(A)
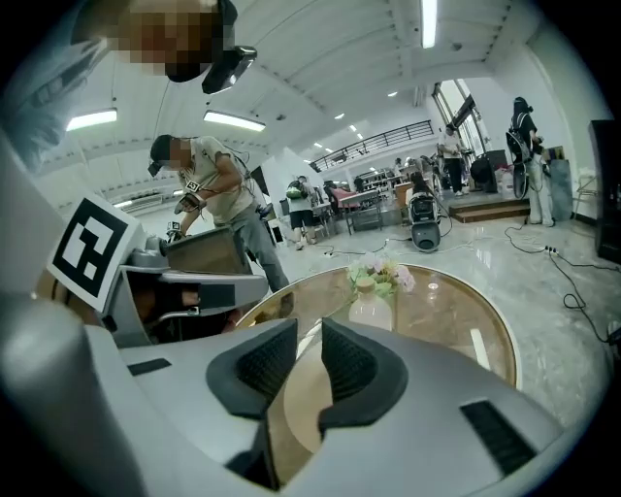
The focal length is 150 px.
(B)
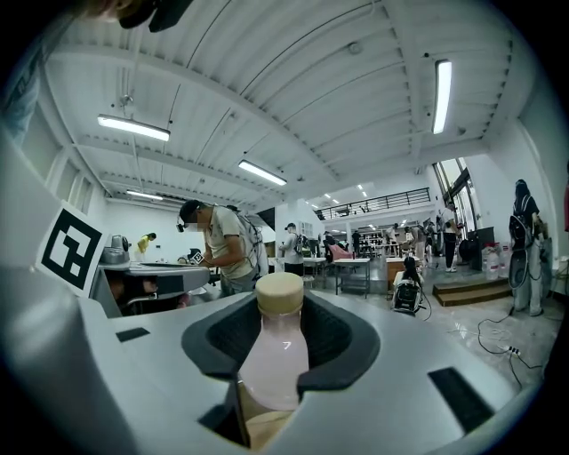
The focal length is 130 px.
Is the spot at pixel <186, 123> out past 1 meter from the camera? yes
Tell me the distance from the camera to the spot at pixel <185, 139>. 1.75 meters
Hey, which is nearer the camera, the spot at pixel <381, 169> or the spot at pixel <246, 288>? the spot at pixel <246, 288>
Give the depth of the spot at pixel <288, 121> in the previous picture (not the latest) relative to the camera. 2.62 meters
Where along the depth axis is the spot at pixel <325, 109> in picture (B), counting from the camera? 1.43 meters
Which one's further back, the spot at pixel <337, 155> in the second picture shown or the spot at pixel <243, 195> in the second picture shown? the spot at pixel <243, 195> in the second picture shown
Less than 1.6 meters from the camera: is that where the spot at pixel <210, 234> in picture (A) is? yes
